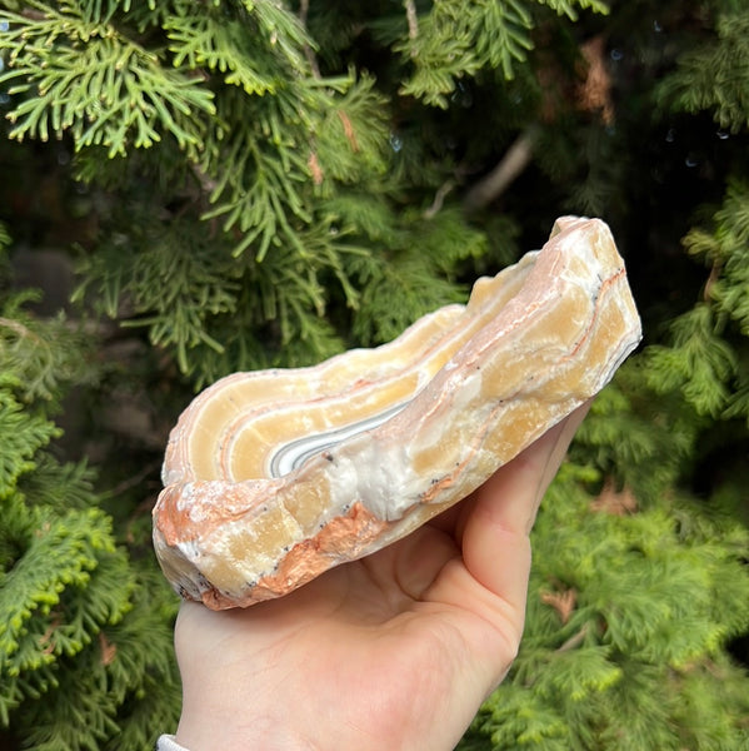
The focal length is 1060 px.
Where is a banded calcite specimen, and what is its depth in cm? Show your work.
Position in the image: (387, 427)
Endpoints: (158, 555), (627, 284)
Size in the image = sqrt((627 - 158)^2 + (555 - 284)^2) = 542 px
Actual size ≈ 13.5 cm
Distance = focal length * actual size / size in the image = 1060 * 13.5 / 542 = 26.4 cm
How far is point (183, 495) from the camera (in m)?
0.274
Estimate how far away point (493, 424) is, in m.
0.260
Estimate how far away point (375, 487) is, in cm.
25.9
